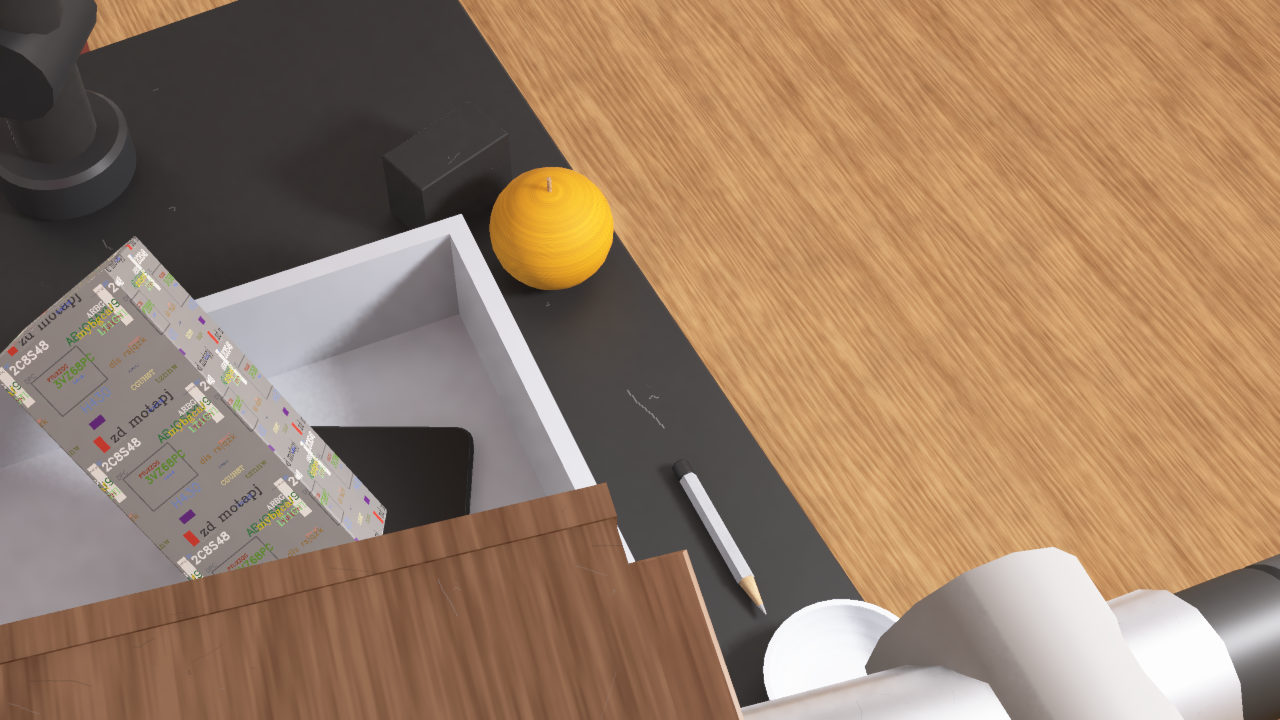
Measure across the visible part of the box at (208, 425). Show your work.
Physical size ~ 9.7 cm
Endpoints: (120, 507), (263, 376)
Size in the image = sqrt((263 - 120)**2 + (507 - 376)**2) = 194 px
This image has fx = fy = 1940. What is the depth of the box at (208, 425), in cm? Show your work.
Depth = focal length * physical size / size in the image = 1940 * 9.7 / 194 = 97.0 cm
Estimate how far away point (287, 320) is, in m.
1.063
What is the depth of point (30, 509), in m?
1.043
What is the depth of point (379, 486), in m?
1.042
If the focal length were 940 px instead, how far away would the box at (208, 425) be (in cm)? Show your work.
Depth = focal length * physical size / size in the image = 940 * 9.7 / 194 = 47.0 cm
